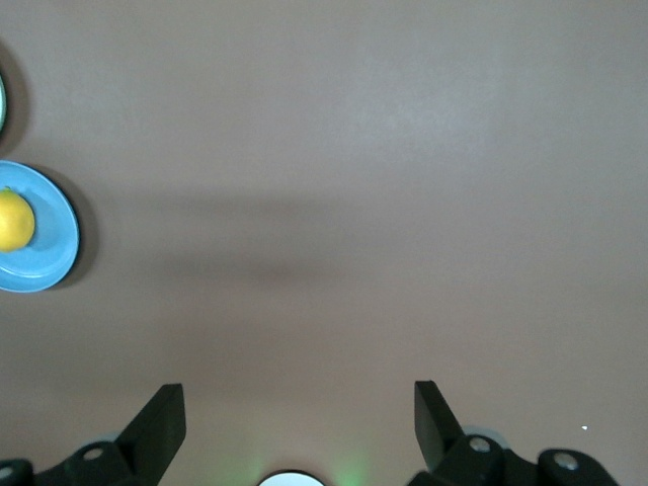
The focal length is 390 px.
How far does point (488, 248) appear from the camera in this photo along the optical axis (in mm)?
573

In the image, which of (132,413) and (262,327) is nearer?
(262,327)

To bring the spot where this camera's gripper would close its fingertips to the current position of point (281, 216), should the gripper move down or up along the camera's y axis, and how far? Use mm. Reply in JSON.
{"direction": "up", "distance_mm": 101}

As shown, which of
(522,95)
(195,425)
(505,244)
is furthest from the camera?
(195,425)

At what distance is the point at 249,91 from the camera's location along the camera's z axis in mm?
536

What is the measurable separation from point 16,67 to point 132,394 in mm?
523

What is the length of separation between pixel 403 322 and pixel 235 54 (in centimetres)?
45.5

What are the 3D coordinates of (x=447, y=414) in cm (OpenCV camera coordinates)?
(3.8, 5.3, 12.2)

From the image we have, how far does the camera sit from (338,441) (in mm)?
661

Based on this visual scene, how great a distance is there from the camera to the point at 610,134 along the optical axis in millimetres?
529

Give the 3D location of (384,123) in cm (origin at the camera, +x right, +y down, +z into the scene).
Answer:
(7.9, -16.7, 53.8)

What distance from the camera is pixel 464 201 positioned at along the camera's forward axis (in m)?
0.56

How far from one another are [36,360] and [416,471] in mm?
669

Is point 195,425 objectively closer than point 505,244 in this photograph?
No

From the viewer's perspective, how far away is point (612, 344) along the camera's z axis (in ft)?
1.97

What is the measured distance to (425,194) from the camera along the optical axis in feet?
1.83

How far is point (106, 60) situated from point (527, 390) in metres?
0.80

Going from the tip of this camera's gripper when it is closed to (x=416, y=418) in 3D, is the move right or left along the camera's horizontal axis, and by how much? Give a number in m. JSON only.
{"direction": "right", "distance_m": 0.045}

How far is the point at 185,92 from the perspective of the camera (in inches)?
21.25

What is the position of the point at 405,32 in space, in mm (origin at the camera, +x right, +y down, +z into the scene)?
(104, -278, 510)

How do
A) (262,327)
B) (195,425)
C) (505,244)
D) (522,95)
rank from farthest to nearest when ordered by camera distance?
(195,425)
(262,327)
(505,244)
(522,95)

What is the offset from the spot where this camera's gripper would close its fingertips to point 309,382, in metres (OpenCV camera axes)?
(-0.017, 0.164, 0.473)

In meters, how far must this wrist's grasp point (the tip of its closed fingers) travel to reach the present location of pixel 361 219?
0.42

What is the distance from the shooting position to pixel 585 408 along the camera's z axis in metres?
0.63

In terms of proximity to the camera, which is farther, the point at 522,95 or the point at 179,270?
the point at 179,270

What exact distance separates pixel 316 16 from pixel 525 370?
60.6 cm

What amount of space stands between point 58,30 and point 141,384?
0.54 meters
